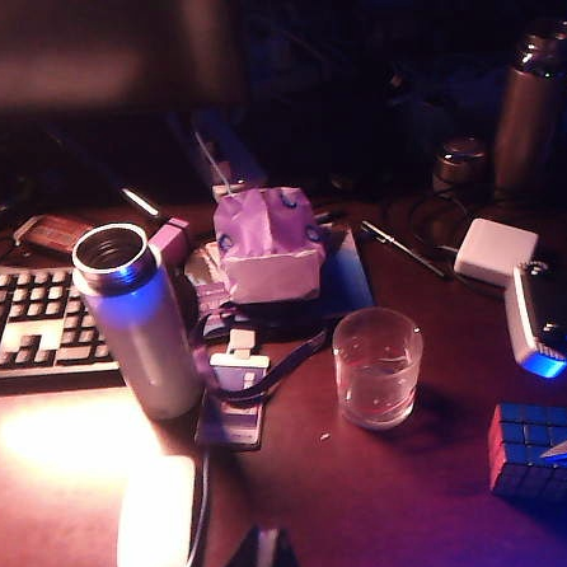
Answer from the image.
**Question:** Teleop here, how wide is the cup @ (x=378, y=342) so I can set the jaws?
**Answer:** roughly 71 mm

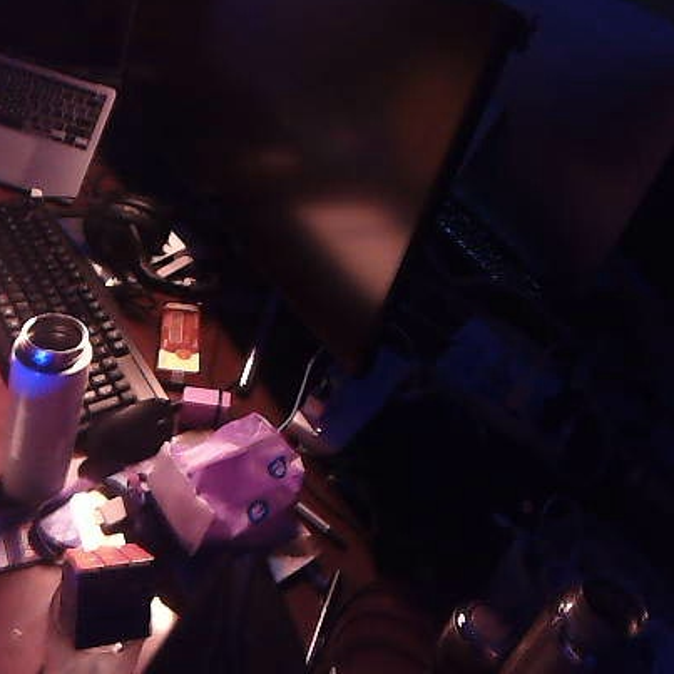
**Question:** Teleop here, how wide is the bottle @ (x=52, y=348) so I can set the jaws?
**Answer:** roughly 61 mm

